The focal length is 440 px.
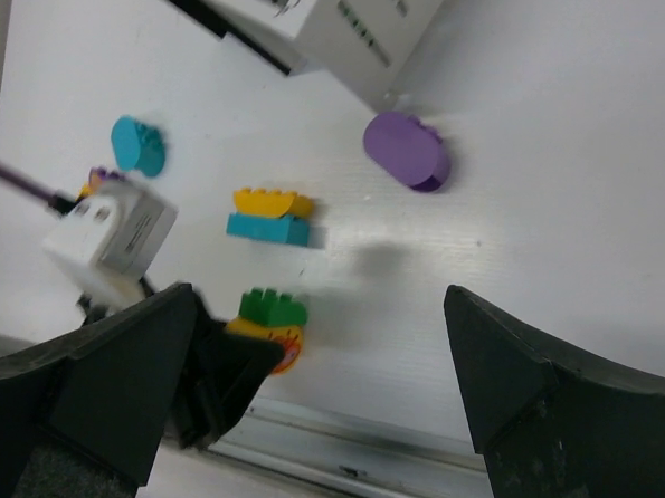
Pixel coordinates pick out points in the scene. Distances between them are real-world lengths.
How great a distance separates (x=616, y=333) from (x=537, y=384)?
228mm

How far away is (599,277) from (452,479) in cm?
17.3

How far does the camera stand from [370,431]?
0.338m

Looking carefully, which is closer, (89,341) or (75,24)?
(89,341)

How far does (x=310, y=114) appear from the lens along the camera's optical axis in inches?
15.05

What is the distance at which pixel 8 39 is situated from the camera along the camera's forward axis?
2.149 ft

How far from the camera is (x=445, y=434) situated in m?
0.307

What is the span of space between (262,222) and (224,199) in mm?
82

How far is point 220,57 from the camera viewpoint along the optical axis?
0.440m

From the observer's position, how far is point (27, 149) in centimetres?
59.7

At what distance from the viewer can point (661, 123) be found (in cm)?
26.2

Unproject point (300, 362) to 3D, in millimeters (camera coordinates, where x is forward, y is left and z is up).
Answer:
(367, 27, -94)

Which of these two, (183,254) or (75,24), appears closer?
(183,254)

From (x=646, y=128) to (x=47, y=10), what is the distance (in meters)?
0.737

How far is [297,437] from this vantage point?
0.371 meters

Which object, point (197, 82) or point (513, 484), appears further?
point (197, 82)

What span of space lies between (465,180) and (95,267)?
0.241m

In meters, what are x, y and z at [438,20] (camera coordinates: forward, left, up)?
(0.333, -0.082, 0.177)

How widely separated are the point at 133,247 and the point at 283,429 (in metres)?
0.237

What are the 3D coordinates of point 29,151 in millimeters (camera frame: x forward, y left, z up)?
(594, 415, 134)

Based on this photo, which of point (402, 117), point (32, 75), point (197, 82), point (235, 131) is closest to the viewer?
point (402, 117)

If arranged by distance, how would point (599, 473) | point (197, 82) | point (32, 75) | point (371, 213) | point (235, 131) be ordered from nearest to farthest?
point (599, 473) → point (371, 213) → point (235, 131) → point (197, 82) → point (32, 75)

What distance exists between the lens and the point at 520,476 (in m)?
0.090
